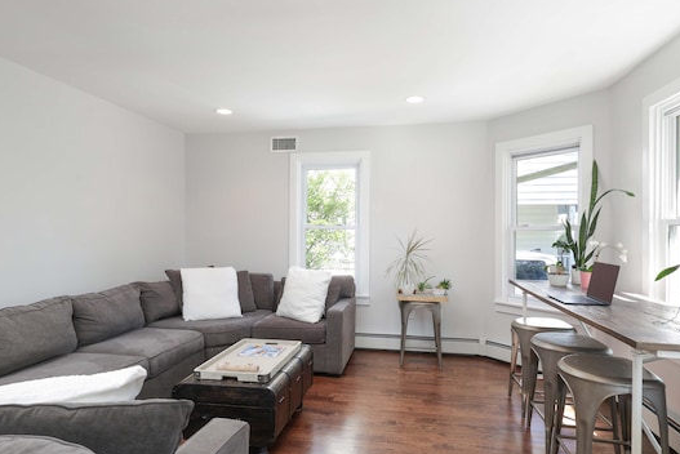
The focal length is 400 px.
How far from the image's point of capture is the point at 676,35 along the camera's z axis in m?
2.49

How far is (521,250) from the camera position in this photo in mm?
4105

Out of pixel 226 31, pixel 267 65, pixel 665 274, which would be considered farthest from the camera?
pixel 267 65

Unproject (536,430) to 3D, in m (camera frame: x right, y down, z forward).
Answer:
(1.29, 1.35, 2.69)

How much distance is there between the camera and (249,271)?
473 centimetres

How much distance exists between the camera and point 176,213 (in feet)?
15.3

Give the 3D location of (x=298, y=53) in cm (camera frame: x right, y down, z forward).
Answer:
(-27, -113, 264)

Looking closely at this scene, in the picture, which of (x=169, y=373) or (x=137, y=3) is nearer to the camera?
(x=137, y=3)

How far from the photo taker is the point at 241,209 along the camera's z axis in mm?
4740

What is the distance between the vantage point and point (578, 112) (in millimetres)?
3574

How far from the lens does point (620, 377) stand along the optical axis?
1.79 meters

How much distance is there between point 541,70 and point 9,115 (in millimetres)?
3722

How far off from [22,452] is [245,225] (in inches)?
161

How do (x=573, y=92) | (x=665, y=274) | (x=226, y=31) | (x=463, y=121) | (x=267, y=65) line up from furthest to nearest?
(x=463, y=121) > (x=573, y=92) > (x=267, y=65) > (x=226, y=31) > (x=665, y=274)

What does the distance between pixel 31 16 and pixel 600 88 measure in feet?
13.1

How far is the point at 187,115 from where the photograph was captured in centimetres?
406

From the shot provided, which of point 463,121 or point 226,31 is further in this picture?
point 463,121

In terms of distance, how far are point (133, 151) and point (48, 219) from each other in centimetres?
120

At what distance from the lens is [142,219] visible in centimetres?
404

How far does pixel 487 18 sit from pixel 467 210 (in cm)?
238

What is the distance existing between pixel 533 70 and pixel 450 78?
57 cm

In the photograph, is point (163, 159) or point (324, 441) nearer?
point (324, 441)

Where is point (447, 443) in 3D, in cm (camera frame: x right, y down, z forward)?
(66, 134, 249)
